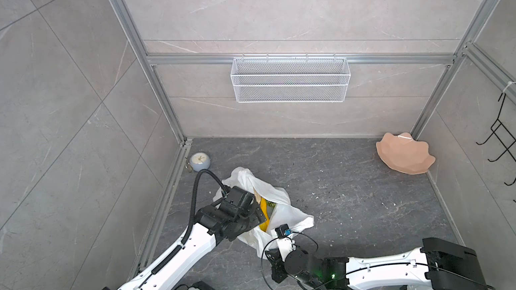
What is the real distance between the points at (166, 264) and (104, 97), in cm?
59.3
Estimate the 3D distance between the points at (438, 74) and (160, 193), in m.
1.295
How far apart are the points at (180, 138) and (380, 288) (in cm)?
109.2
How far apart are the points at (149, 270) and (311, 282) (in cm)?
35.8
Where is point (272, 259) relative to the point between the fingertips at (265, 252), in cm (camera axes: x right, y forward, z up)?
2.5, -2.2, -1.2
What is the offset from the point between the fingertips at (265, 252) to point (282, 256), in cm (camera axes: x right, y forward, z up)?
5.4, -7.6, 1.8
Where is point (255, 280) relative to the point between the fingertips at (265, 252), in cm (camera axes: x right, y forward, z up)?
-3.9, 6.7, -12.0
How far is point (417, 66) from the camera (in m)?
0.980
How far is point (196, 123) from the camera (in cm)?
119.8
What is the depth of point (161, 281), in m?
0.433
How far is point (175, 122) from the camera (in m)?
1.162
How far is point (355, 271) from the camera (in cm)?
54.1
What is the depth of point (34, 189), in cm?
54.1
